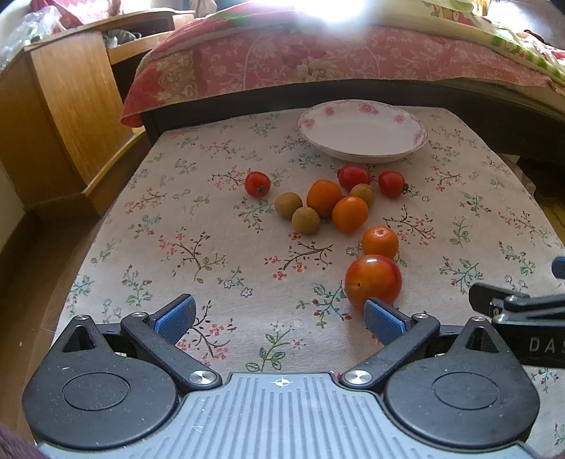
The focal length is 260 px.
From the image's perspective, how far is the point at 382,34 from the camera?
0.36m

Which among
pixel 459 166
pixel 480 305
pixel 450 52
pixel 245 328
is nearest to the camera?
pixel 480 305

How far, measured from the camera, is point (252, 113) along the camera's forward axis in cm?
45.7

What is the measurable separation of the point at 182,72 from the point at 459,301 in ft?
1.78

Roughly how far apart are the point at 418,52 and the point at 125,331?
0.57 m

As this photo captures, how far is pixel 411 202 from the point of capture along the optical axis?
0.27m

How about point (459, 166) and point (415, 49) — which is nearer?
point (459, 166)

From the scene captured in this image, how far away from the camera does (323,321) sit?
192 mm

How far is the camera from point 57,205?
0.68 m

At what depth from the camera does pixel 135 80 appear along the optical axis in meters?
0.40

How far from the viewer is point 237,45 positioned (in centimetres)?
38.3

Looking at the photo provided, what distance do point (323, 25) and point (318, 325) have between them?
484 mm

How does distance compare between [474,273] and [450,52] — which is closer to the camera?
[474,273]

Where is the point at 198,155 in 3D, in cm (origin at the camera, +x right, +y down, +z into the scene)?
(-12.9, -12.7, 37.9)

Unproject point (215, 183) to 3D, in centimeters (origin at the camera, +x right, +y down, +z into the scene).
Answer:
(-8.5, -6.9, 32.4)

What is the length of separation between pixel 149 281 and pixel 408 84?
52.8cm

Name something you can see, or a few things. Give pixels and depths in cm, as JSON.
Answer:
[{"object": "bench", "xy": [212, 282], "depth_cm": 22.5}, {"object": "white plate", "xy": [362, 132], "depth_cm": 36.1}, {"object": "bed", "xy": [318, 60], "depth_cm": 39.1}, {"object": "big red-orange plum", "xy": [373, 281], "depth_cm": 17.4}, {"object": "small orange", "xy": [380, 242], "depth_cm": 20.9}]

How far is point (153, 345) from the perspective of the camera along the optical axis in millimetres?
72
